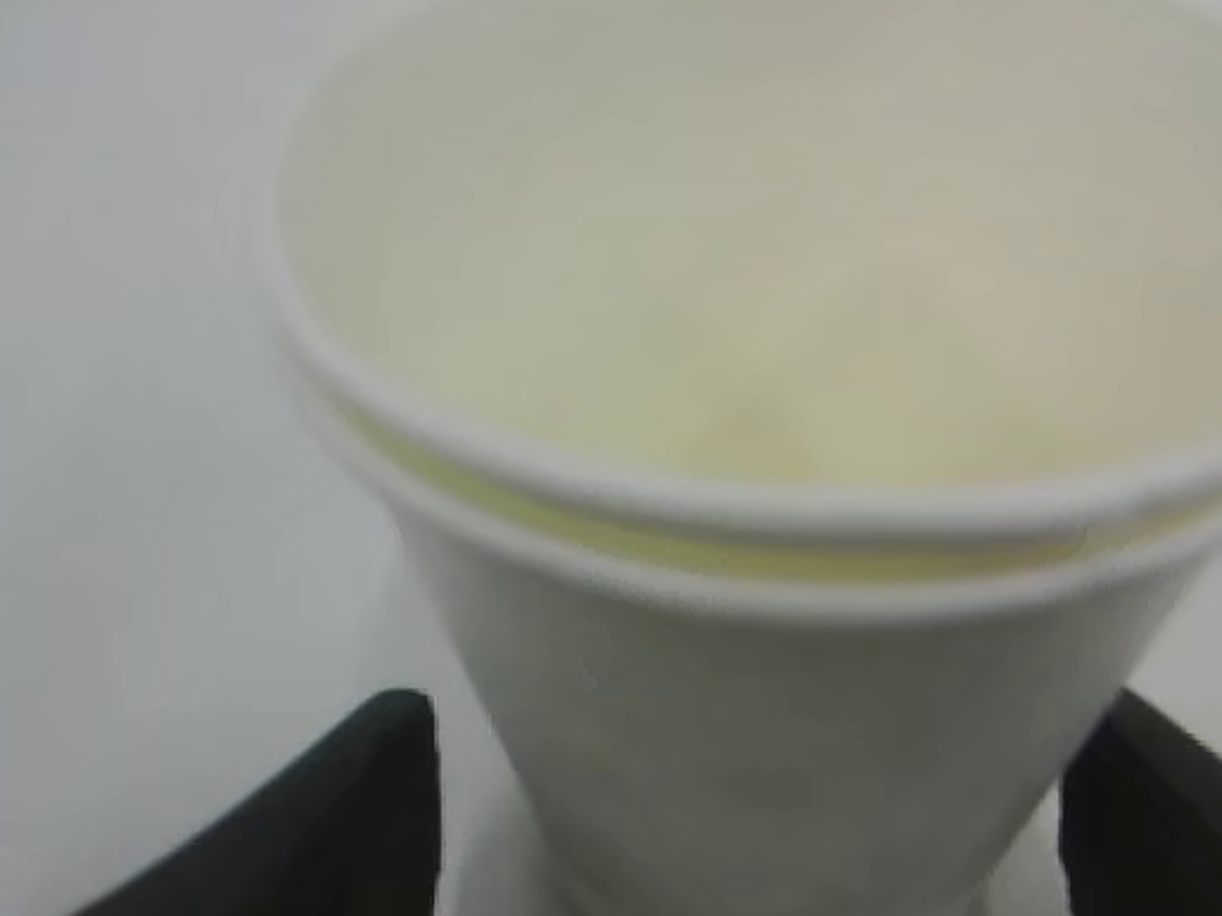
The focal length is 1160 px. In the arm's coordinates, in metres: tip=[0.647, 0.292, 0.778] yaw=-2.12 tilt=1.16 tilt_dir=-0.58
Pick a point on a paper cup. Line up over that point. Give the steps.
Paper cup: at (786, 689)
Going straight down, the gripper lands at: (737, 871)
Offset right in the image ≈ -0.002 m
Offset up in the image ≈ -0.022 m, ignoring height (the point only appears above the landing spot because of the viewpoint)
Image right, in the arm's axes = (cos(yaw), sin(yaw)) = (cos(-2.12), sin(-2.12)) = (-0.522, -0.853)
Image up, in the arm's axes = (-sin(yaw), cos(yaw)) = (0.853, -0.522)
Move = offset right * image right + offset up * image up = -0.002 * (-0.522, -0.853) + (-0.022) * (0.853, -0.522) = (-0.018, 0.013) m
Goal = tip + move = (0.647, 0.292) + (-0.018, 0.013) = (0.629, 0.305) m
Length of the move = sqrt((-0.018)^2 + 0.013^2) = 0.022 m
Lined up to begin with (within 0.02 m)? 0.022 >= 0.02, so no
